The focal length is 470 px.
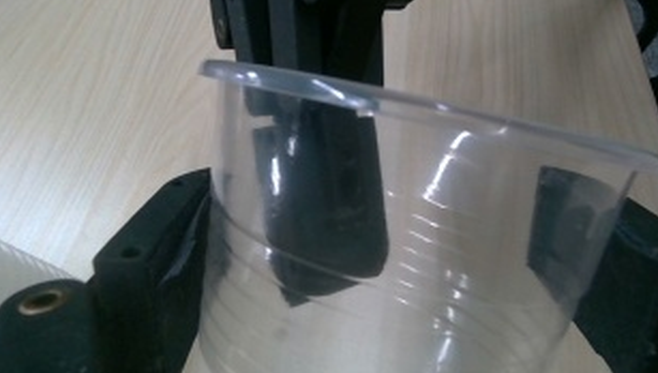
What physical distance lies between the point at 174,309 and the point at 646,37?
0.932ft

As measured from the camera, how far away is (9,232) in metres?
0.289

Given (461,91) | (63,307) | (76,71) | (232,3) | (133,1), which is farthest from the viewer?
(133,1)

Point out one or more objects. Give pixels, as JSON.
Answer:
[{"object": "clear plastic cup", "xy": [414, 264]}]

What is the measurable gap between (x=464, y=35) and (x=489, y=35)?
0.045 ft

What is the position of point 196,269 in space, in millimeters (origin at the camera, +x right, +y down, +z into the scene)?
(-23, 14, 82)

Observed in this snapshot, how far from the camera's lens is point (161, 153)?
0.922 ft

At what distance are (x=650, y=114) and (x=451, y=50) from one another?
0.327 feet

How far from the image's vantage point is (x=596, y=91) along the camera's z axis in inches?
8.14

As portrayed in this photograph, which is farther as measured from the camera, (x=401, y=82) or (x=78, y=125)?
(x=78, y=125)

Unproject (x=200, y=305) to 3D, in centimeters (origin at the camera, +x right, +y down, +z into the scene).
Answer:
(-2.3, 2.1, 8.4)

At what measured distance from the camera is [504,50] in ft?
0.777

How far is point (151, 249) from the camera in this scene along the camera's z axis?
0.232ft

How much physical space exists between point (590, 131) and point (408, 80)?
9.2cm

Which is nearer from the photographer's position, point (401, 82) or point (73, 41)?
point (401, 82)

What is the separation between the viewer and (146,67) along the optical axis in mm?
339

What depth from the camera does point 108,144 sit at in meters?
0.305

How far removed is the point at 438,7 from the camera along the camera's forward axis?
0.271 meters
